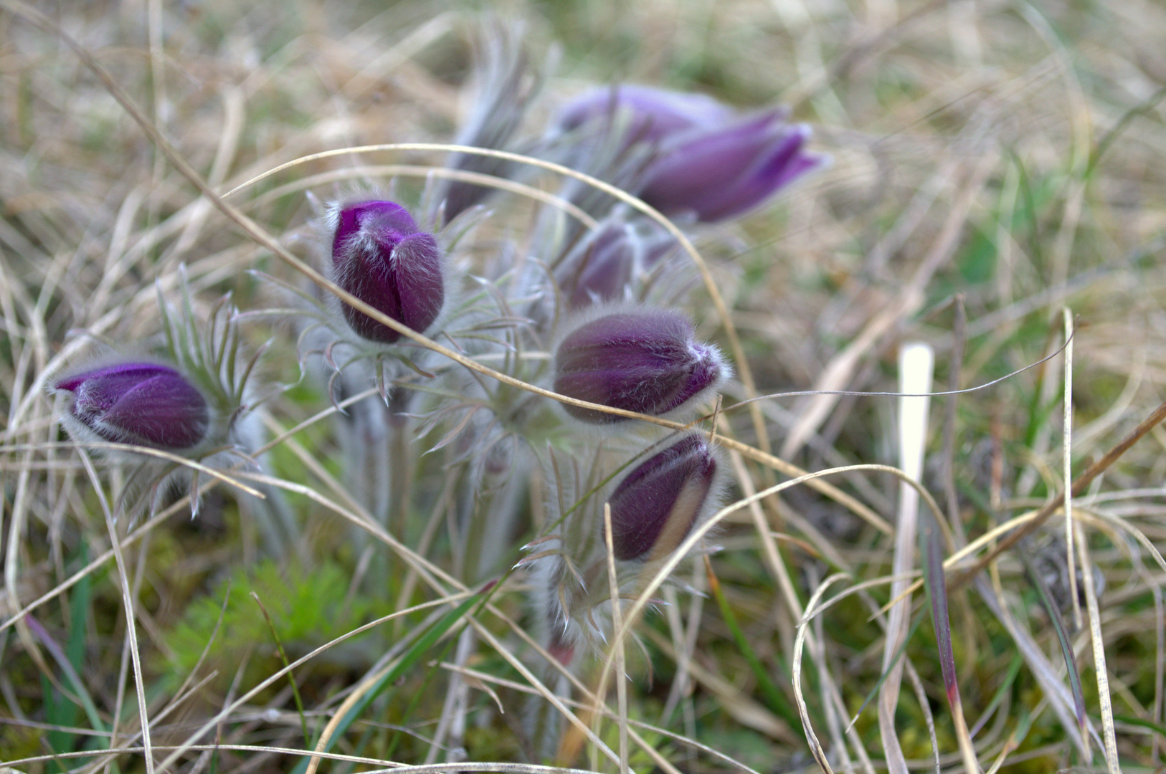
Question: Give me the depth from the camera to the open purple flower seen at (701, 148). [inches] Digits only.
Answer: 9.3

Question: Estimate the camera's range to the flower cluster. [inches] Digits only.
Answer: 7.1

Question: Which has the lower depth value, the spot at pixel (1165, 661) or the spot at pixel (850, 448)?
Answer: spot at pixel (1165, 661)

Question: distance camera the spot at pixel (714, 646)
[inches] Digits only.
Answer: 9.1

